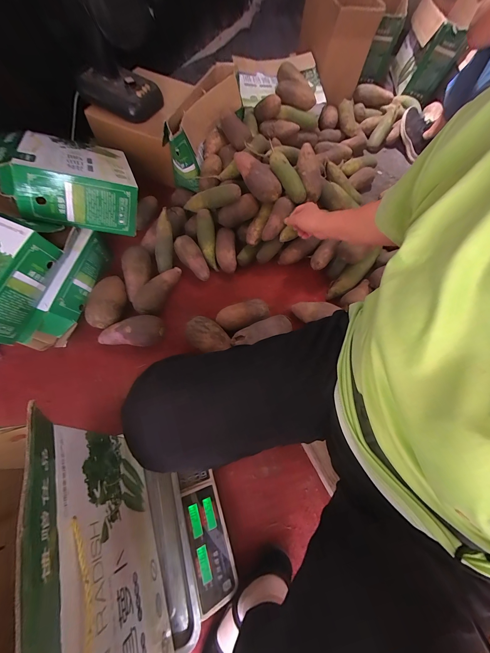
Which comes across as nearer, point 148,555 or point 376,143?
point 148,555

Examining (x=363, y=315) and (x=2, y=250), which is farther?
(x=2, y=250)

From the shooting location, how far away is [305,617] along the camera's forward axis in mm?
271

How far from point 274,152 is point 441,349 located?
86.3 cm

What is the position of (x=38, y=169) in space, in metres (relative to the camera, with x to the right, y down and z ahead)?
(-0.464, -0.355, 0.590)

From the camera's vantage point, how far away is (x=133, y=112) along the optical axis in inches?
34.54

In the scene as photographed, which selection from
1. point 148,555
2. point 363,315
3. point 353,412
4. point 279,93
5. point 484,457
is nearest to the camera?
point 484,457

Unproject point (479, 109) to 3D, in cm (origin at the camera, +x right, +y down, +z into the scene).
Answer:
(18.6, -17.1, 20.7)

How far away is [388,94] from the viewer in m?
1.191

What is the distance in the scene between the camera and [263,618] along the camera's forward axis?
13.71 inches

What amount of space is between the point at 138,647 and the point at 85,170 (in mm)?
913

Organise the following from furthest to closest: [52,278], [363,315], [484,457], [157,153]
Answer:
[157,153]
[52,278]
[363,315]
[484,457]

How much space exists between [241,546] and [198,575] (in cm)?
10.7

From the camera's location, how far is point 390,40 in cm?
123.8

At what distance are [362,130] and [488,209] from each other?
1276 millimetres

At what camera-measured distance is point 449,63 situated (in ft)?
3.893

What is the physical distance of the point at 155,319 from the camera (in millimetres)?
706

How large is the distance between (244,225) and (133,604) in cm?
87.4

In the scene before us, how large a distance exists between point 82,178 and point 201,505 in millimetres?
801

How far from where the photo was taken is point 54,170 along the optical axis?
613mm

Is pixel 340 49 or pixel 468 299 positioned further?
pixel 340 49

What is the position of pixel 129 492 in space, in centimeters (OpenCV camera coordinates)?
(-18.7, 26.7, 42.2)

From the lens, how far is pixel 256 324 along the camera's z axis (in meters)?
0.713
